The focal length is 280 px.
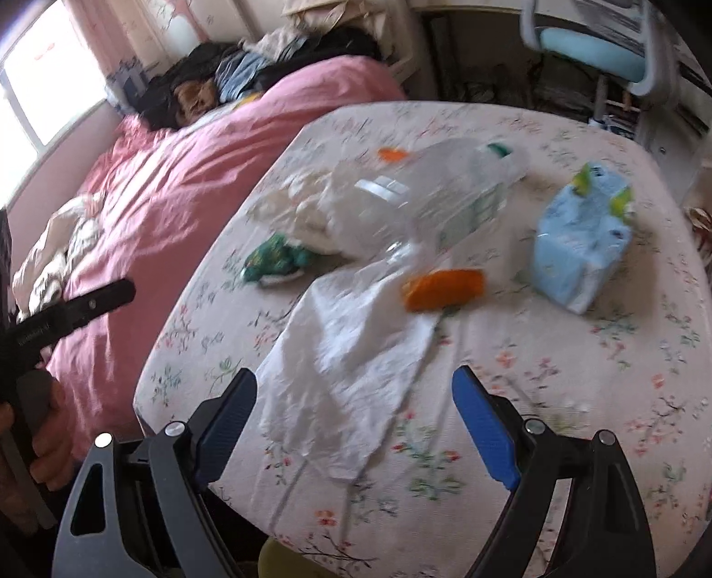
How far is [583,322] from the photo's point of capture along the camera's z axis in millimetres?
132

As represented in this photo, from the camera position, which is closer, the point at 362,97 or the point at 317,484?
the point at 317,484

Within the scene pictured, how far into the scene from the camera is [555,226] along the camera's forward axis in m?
0.127

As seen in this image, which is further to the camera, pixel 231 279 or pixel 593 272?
pixel 231 279

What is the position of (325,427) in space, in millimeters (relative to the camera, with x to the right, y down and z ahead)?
(-17, 78, 144)

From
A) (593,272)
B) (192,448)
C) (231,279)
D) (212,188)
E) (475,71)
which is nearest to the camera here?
(192,448)

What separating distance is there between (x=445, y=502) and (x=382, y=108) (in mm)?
440

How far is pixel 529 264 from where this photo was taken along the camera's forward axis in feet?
0.547

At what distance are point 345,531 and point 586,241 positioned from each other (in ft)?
0.652

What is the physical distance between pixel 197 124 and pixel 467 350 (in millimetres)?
860

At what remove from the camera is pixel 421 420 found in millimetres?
134

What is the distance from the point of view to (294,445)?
5.54 inches

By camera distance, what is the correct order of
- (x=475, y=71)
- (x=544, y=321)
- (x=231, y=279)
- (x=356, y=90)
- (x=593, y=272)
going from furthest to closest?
1. (x=475, y=71)
2. (x=356, y=90)
3. (x=231, y=279)
4. (x=544, y=321)
5. (x=593, y=272)

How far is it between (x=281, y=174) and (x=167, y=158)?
0.386 m

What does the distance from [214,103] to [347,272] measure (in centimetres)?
100.1

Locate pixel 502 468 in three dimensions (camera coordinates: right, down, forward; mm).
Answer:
(43, 51, 60)

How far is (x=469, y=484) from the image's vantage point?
106mm

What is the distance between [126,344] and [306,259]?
250mm

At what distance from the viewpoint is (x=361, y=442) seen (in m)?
0.135

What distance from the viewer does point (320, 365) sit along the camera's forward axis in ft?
0.545

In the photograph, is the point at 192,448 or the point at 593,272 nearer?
the point at 192,448

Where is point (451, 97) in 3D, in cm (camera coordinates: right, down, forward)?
(41.5, -83.7, 95.9)

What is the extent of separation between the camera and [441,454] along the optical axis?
0.394 feet
